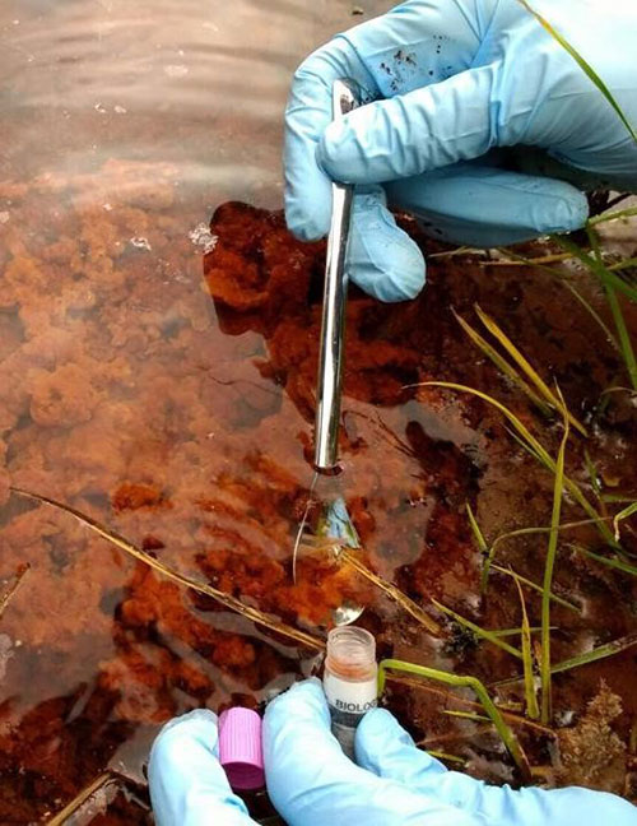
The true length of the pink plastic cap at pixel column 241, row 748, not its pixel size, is 2.1 centimetres.
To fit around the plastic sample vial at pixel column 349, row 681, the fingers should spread 1.4 centimetres.
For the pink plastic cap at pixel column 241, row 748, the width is 1.1 centimetres.
